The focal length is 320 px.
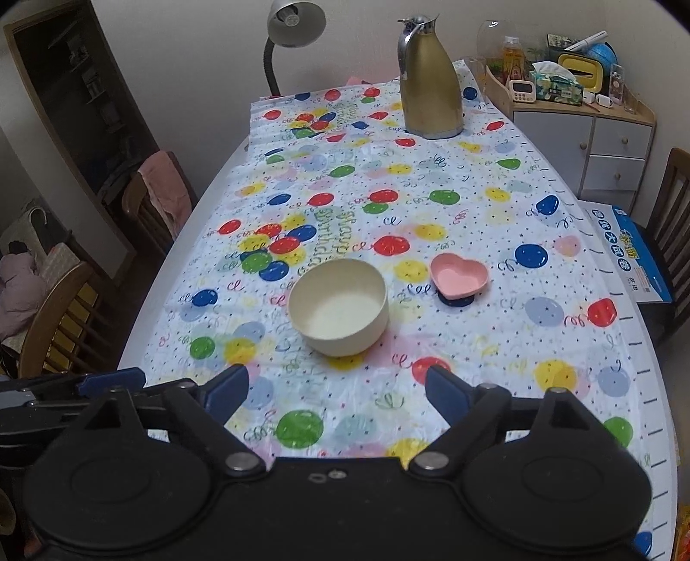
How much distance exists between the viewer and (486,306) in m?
0.351

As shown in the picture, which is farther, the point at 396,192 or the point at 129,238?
the point at 129,238

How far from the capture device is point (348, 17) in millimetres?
728

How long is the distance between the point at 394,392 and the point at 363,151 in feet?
1.653

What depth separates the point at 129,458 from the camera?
0.049m

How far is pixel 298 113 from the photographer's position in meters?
0.808

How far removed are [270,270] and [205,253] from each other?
0.534ft

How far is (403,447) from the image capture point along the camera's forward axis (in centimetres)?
27.8

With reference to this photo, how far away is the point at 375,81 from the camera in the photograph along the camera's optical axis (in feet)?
2.930

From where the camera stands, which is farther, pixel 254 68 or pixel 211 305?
pixel 254 68

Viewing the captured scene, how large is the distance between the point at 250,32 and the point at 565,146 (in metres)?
1.037

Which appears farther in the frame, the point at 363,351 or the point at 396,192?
the point at 396,192

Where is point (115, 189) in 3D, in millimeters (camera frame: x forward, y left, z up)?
(2620, 2317, 1082)

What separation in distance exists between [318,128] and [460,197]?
483 millimetres

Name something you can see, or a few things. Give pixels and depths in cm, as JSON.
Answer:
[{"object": "silver handle", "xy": [403, 52], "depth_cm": 48.1}, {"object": "grey gooseneck desk lamp", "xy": [289, 30], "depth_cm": 56.1}]

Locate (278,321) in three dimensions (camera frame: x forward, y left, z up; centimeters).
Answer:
(41.1, 7.8, -3.6)

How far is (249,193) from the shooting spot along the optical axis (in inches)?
25.22

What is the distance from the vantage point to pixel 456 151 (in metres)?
0.569
